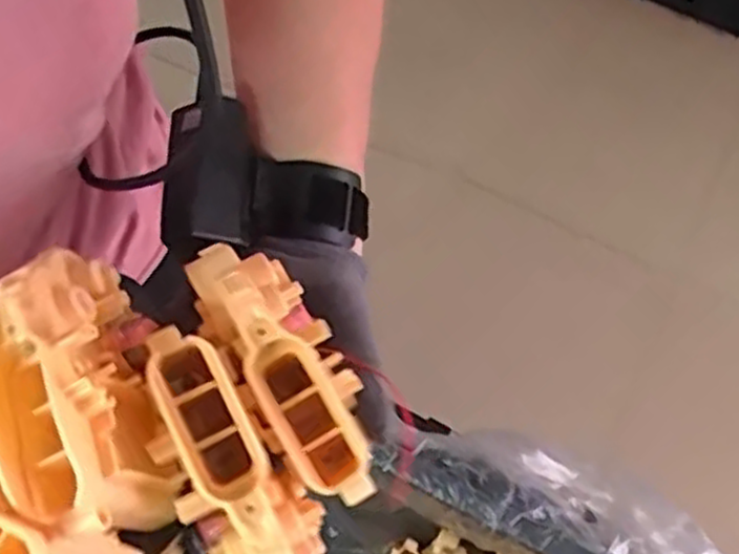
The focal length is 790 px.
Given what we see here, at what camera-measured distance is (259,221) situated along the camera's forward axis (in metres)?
0.37

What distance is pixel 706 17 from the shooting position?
129.2 cm

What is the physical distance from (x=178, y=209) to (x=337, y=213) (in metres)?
0.07

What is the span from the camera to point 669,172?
133.7 centimetres

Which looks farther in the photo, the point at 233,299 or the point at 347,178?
the point at 347,178

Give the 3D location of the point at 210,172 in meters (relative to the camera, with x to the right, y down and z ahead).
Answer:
(-0.066, -0.044, 0.335)

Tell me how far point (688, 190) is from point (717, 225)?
7.8cm

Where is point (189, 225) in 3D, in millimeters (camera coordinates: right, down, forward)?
(-74, -21, 332)

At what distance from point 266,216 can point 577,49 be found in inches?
47.51

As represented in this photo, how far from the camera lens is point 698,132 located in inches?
51.88

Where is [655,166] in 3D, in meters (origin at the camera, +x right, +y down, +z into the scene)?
(0.498, -0.193, 1.354)

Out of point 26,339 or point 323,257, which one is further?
point 323,257

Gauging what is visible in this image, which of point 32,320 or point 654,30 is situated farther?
point 654,30

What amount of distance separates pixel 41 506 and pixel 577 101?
134.2cm

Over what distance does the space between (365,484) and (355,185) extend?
0.15 meters

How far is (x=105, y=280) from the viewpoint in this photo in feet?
0.93

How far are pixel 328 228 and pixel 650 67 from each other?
1.17 m

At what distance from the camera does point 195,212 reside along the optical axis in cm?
33.1

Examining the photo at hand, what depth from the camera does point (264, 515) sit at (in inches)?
9.78

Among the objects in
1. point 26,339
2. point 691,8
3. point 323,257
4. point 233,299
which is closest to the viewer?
point 26,339

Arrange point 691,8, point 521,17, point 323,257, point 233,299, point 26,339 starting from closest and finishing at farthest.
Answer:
1. point 26,339
2. point 233,299
3. point 323,257
4. point 691,8
5. point 521,17

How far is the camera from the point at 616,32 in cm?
137.6

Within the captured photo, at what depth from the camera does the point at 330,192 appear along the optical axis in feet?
1.19
